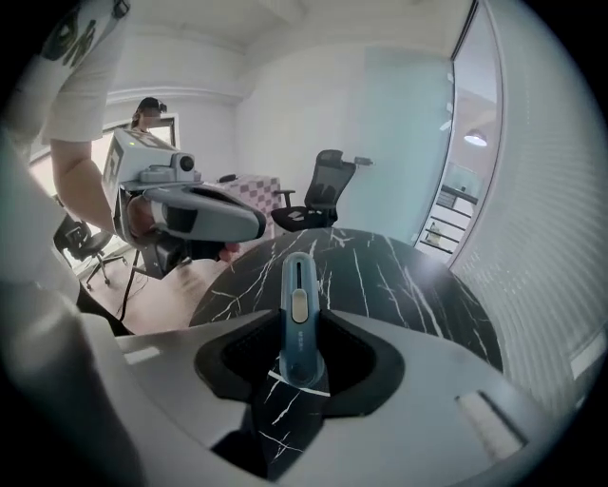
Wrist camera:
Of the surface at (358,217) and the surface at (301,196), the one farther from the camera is the surface at (301,196).
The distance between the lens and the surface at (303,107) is 5 feet.
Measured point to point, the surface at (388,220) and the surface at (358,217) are 1 foot apart.
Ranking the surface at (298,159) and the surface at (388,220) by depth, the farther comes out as the surface at (298,159).
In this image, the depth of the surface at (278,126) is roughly 6 feet.
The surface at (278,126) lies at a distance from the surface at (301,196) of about 4 feet.
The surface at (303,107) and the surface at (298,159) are 2 feet apart.
